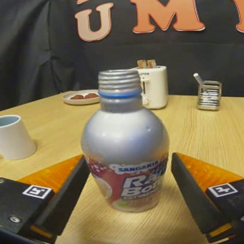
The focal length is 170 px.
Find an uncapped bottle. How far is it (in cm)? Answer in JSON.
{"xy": [125, 148], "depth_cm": 10.2}
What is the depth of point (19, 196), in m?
0.061
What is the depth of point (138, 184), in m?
0.114
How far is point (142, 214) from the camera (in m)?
0.138
